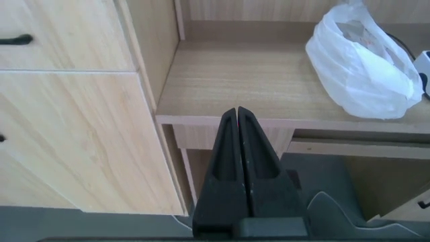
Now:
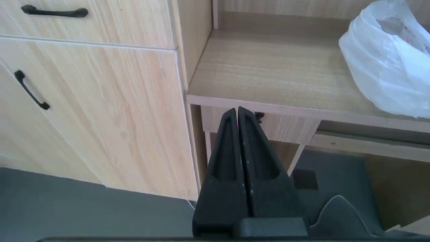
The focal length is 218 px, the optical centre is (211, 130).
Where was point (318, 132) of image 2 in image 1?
[293, 139]
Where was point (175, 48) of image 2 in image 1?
[136, 70]
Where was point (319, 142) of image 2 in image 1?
[296, 149]
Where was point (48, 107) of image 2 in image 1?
[3, 139]
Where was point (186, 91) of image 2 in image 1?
[155, 111]
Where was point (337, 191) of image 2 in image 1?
[320, 188]
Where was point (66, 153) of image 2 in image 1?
[32, 183]
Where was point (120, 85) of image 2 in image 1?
[82, 110]
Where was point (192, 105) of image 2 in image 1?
[163, 125]
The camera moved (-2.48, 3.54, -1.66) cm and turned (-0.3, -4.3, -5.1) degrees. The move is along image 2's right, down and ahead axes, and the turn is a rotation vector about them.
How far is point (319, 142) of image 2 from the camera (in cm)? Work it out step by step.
Same point in image 1: (296, 149)
Lens distortion: small
Without the rotation = (296, 149) rotated by (0.3, 4.3, 5.1) degrees = (313, 157)
Disparity in y = 157 - 142 = 15 px
Pixels from centre = 157 - 130 = 27 px
Depth = (focal length * move down - pixels from centre * move ahead) / disparity = (218 * 3.54 - 27 * (-1.66)) / 15 = (771.72 - (-44.82)) / 15 = 816.54 / 15 = 54.4 cm
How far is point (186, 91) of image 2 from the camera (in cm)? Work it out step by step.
Same point in image 1: (155, 111)
Lens distortion: small
Without the rotation = (155, 111) rotated by (0.3, 4.3, 5.1) degrees = (174, 106)
Disparity in y = 106 - 91 = 15 px
Pixels from centre = 106 - 130 = -24 px
Depth = (focal length * move down - pixels from centre * move ahead) / disparity = (218 * 3.54 - (-24) * (-1.66)) / 15 = (771.72 - 39.84) / 15 = 731.88 / 15 = 48.8 cm
